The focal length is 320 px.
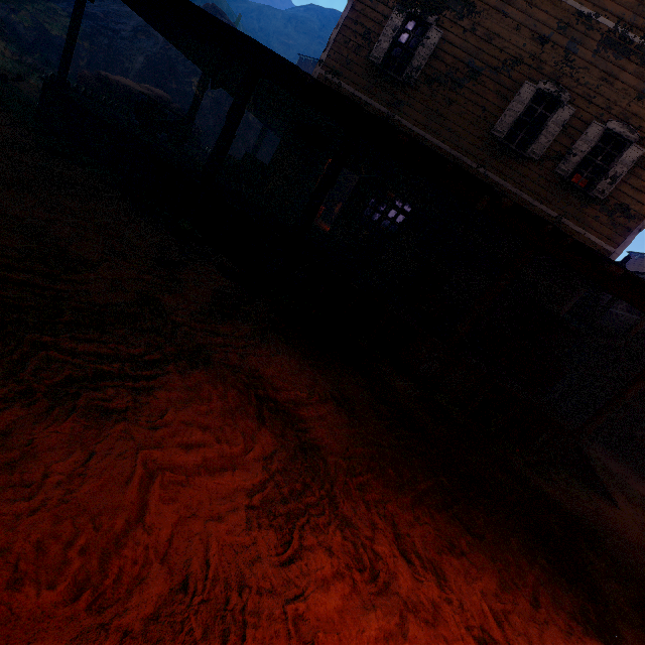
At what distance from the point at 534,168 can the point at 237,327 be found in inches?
364

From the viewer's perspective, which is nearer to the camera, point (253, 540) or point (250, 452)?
point (253, 540)

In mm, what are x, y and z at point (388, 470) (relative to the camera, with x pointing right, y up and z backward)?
(760, -1699, -3711)

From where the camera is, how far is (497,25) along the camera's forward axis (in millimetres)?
8320

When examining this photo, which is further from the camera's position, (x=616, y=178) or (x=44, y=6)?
(x=44, y=6)

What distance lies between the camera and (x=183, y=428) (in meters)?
2.67

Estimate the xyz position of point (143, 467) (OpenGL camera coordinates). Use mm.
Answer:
(-1245, -1006, -2244)

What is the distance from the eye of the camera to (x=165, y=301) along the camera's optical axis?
4172 mm

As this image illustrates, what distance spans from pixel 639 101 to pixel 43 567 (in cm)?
1312

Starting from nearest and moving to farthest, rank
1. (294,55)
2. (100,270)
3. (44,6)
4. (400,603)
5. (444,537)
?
(400,603) < (444,537) < (100,270) < (44,6) < (294,55)

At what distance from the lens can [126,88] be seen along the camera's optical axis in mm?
13023

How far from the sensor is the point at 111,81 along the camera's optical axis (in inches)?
502

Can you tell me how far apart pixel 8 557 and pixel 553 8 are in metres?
13.2

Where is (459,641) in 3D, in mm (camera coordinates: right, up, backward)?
(1029, -2403, -2430)

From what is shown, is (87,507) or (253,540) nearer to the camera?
(87,507)

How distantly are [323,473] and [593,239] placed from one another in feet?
33.2

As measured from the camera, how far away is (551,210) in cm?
896

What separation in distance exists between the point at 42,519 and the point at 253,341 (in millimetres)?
2945

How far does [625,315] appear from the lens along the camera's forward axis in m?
15.4

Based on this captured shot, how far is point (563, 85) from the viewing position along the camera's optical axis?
27.2ft

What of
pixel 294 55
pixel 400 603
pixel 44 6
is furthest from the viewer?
pixel 294 55

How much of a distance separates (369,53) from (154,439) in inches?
438

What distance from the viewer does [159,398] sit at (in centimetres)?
281
